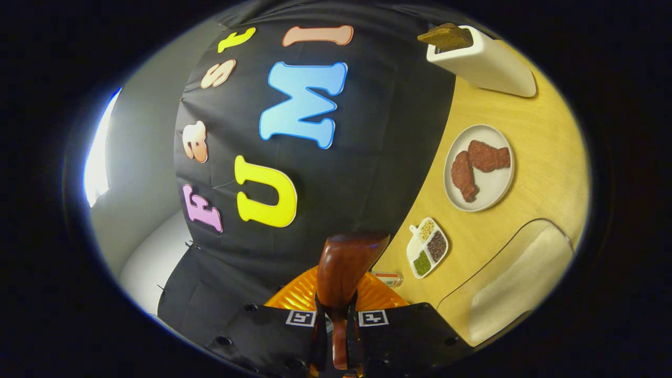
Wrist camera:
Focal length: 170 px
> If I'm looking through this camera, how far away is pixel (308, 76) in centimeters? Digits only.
45.0
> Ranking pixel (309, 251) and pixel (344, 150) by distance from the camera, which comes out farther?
pixel (309, 251)
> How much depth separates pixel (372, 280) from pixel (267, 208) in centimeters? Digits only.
55.9
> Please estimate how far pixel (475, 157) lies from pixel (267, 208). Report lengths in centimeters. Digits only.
73.8
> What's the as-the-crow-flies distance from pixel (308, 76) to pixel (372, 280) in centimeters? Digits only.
64.9
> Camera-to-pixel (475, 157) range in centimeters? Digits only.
27.0
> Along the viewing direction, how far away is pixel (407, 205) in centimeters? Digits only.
60.9
